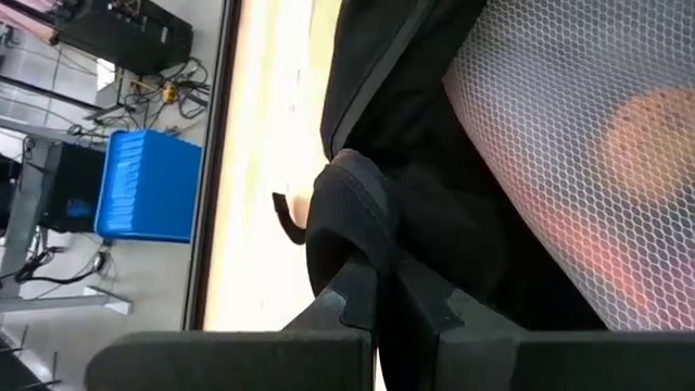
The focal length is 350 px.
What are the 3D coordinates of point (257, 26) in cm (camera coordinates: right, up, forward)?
(-12.8, 23.8, 48.4)

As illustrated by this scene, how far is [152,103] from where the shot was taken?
8.184 ft

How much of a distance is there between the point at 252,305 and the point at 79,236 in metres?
3.096

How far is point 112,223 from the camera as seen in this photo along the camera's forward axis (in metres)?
1.348

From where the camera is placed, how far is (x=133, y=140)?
136.5cm

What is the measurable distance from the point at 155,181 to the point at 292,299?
1.237 metres

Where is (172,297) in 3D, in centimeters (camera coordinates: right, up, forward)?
(-104.6, -57.8, 205.2)

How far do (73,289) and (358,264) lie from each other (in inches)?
128.49

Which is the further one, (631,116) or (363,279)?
(631,116)

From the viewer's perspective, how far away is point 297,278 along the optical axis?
1.225 feet

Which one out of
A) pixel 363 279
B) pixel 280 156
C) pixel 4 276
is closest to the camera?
pixel 363 279

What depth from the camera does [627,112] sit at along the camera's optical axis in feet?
0.525

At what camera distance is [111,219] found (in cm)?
135.4

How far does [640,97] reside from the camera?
0.523 ft

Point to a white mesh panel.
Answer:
(586,129)

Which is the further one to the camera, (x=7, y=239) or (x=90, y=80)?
(x=90, y=80)

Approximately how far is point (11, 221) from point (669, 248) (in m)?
2.761

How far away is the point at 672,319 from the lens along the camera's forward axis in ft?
0.466
